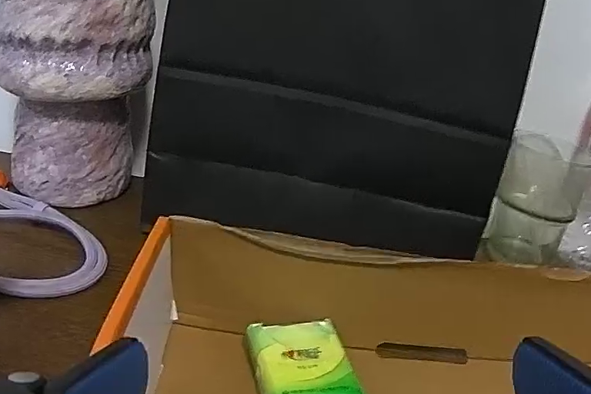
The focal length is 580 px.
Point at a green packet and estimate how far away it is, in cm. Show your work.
Pixel: (302, 365)
Edges: (255, 372), (348, 359)
Span in the image = √((348 - 255)² + (372 - 359)²) = 94 px
Actual span ≈ 5.0 cm
Distance from the camera = focal length × actual span / span in the image = 580 × 5.0 / 94 = 30.9 cm
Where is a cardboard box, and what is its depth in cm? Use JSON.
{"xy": [200, 279], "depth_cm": 31.8}
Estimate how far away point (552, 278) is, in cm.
32.8
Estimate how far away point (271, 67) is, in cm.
38.3
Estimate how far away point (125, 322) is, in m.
0.222
